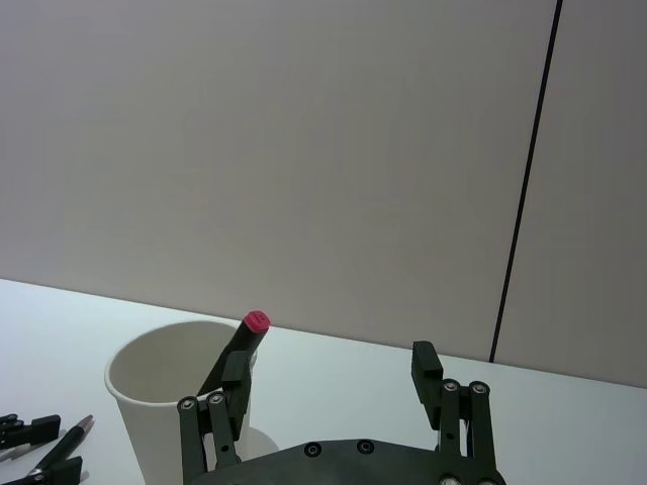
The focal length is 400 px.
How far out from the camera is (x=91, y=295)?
54.5 cm

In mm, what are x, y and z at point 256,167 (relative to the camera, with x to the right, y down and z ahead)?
(-71, -82, 431)

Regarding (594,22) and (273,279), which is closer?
(594,22)

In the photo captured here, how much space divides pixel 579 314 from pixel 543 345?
5.0cm

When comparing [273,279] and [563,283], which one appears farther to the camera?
[273,279]

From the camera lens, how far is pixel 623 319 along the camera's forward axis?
38.6 cm

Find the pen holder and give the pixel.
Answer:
(167,395)

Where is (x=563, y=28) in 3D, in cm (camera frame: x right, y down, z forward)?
(19.0, -16.8, 31.0)

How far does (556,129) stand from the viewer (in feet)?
1.11

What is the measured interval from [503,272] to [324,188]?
7.98 inches

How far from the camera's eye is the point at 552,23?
0.31 m

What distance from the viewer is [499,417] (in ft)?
1.25

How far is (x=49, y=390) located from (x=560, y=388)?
0.53 meters

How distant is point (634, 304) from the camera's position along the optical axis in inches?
14.86

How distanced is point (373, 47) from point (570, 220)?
240mm

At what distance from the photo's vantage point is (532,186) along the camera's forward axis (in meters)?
0.36

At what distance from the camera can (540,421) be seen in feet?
1.24

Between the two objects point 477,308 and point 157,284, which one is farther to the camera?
point 157,284
